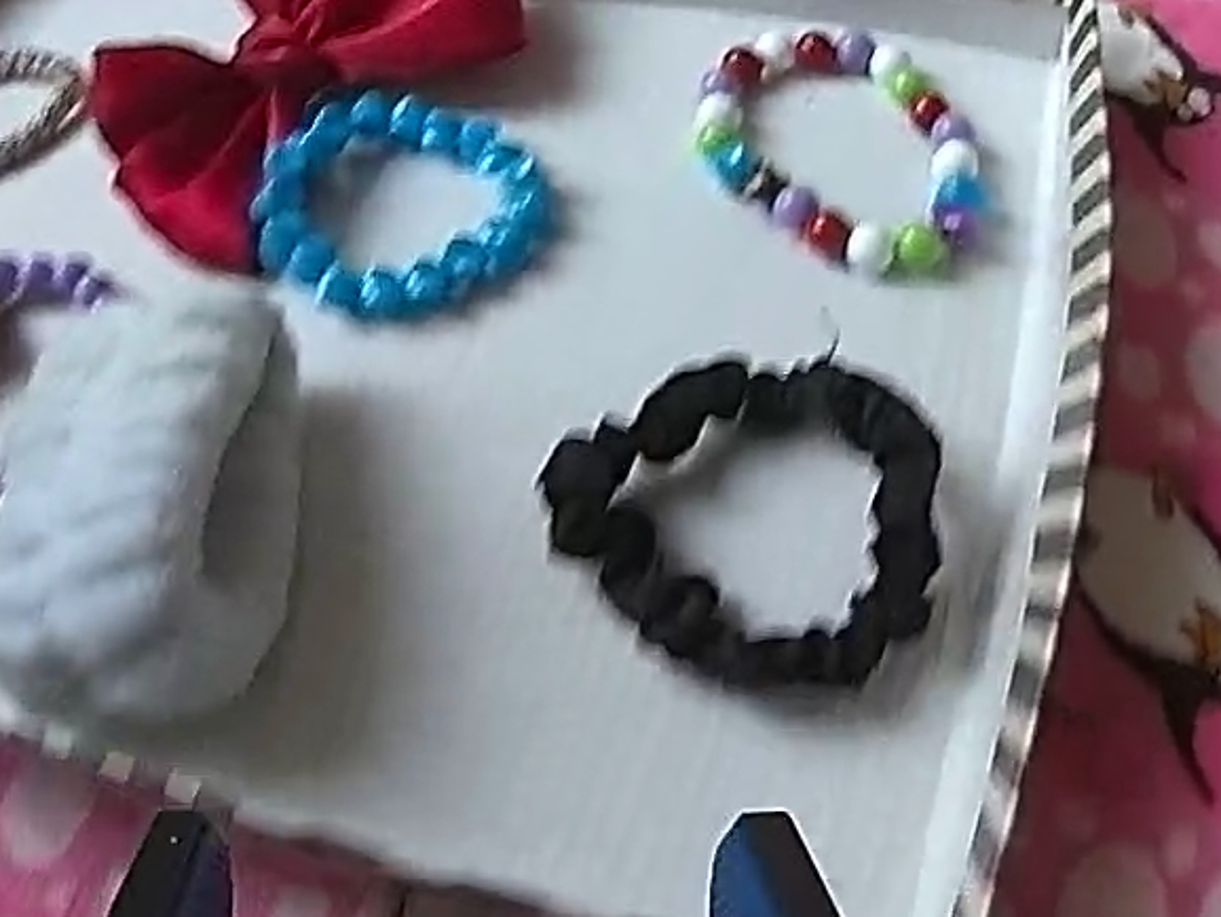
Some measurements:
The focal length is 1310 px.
If the black scrunchie slides left in the image, does the sideways gap between it and the red bow get smaller? yes
If the red bow and the black scrunchie exchange spots in this image, where does the black scrunchie sit relative to the red bow, left or right? left
